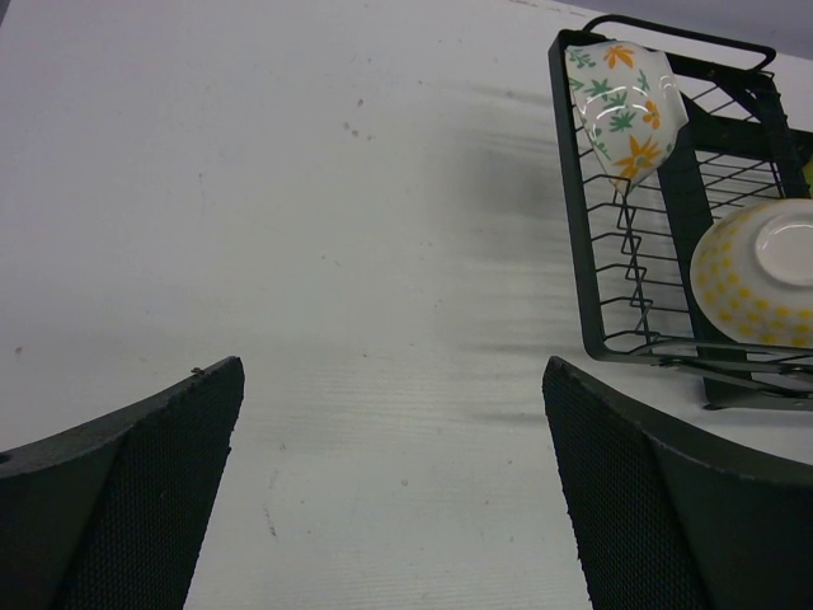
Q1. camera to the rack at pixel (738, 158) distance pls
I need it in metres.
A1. 0.556 metres

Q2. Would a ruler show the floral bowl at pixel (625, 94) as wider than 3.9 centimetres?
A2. yes

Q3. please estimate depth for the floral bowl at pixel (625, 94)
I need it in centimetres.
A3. 32.4 centimetres

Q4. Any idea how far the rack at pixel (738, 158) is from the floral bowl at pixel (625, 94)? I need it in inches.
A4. 12.9 inches

